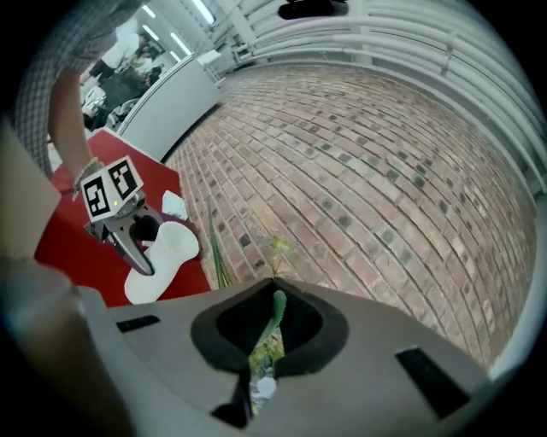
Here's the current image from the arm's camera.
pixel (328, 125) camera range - 47.3 centimetres.
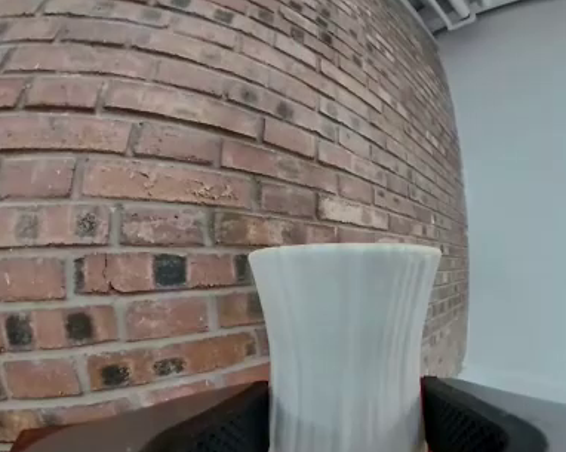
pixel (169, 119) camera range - 31.7 centimetres.
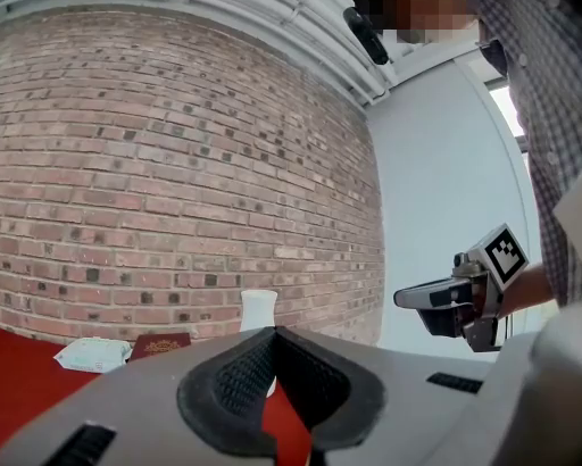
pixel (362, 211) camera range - 116.7 centimetres.
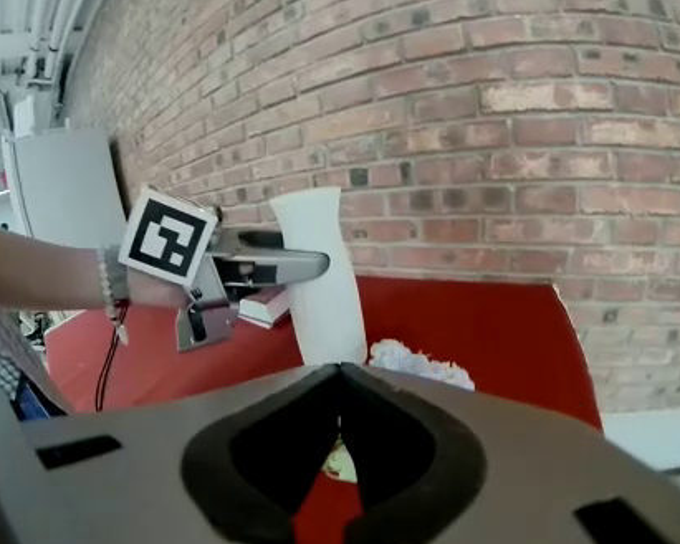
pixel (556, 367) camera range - 25.6 centimetres.
